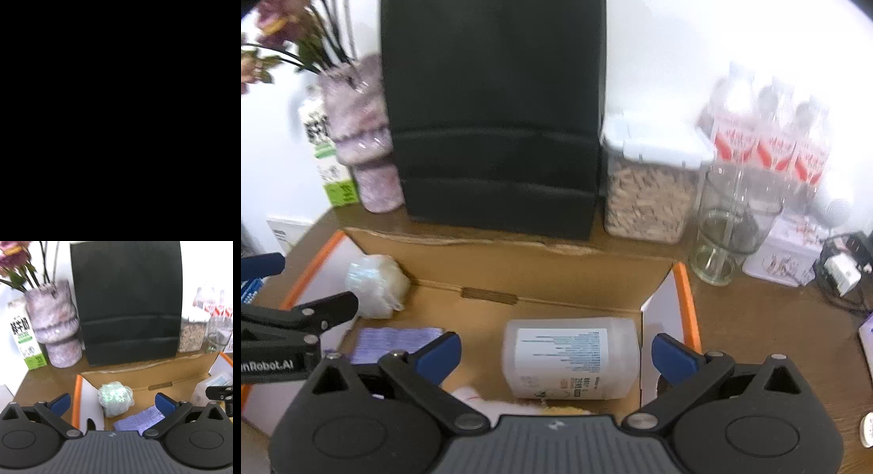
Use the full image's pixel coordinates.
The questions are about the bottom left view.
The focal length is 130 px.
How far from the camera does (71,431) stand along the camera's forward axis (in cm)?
5.9

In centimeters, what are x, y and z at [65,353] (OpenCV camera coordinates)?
(-14.4, -1.3, 35.8)

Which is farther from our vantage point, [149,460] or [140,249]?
[140,249]

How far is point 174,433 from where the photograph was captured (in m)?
0.054

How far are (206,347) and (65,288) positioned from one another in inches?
17.74

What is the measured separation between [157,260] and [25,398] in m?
0.476

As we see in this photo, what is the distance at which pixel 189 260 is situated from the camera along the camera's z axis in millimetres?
309

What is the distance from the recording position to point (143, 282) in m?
0.265

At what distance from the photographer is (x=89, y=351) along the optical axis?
351mm

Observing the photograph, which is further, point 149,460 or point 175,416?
point 175,416

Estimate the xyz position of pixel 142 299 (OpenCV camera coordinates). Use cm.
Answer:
(6.0, -13.5, 28.8)

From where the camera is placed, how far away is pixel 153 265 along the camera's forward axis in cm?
24.1

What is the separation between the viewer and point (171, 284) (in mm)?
261

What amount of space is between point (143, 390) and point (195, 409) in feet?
0.679

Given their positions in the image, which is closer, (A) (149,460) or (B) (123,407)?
(A) (149,460)

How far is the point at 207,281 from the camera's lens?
32.7 centimetres

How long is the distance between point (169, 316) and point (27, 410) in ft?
1.111

